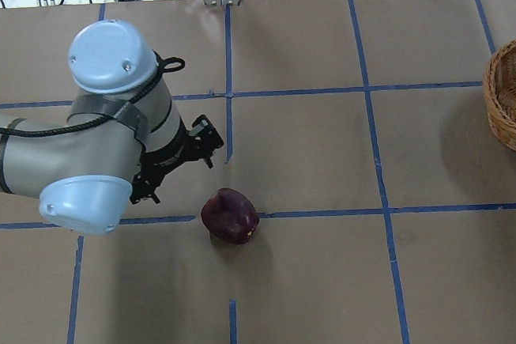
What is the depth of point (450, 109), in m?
0.945
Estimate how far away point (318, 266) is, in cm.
83.9
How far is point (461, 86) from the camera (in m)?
0.958
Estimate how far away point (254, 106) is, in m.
0.968
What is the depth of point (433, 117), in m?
0.942
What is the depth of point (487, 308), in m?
0.804
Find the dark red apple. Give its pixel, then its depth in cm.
(230, 217), 81.1 cm
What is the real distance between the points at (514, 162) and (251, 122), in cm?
43.6
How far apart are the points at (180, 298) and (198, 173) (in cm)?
21.6
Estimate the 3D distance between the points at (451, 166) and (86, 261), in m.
0.609
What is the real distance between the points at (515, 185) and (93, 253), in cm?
67.7
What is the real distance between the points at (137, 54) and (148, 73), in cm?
2.6
